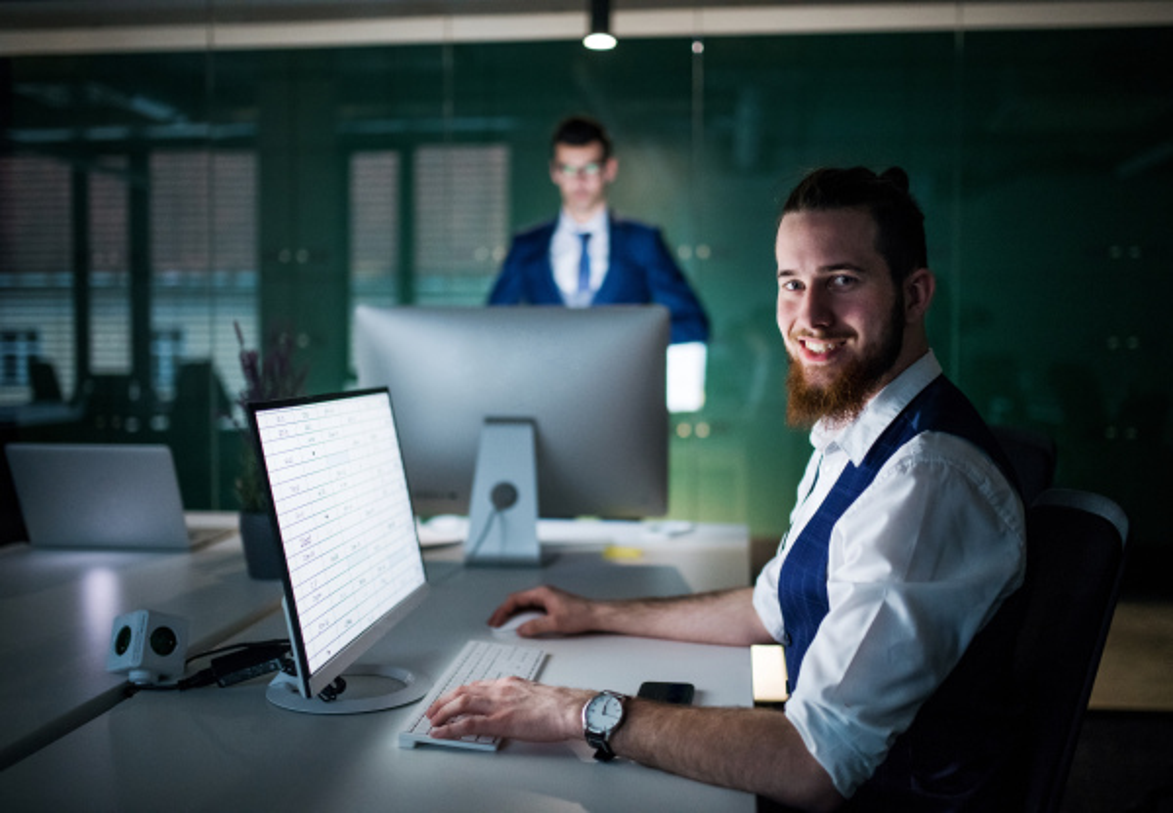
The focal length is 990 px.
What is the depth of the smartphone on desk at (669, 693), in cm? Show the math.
Opposite edges: (637, 690), (694, 695)
Real span: about 7.6 cm
Apparent span = sqrt((694 - 637)^2 + (695 - 690)^2) = 57 px
Depth = focal length * real span / apparent span = 990 * 7.6 / 57 = 132.0 cm
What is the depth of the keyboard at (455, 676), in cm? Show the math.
Opposite edges: (399, 746), (547, 652)
Real span: about 25.0 cm
Apparent span = sqrt((547 - 399)^2 + (746 - 652)^2) = 175 px
Depth = focal length * real span / apparent span = 990 * 25.0 / 175 = 141.4 cm
